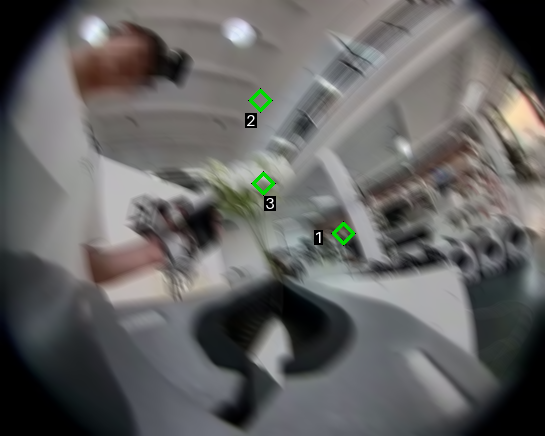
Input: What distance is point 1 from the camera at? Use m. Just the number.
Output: 5.48
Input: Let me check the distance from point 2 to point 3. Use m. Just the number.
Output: 5.17
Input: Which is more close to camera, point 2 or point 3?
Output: point 3
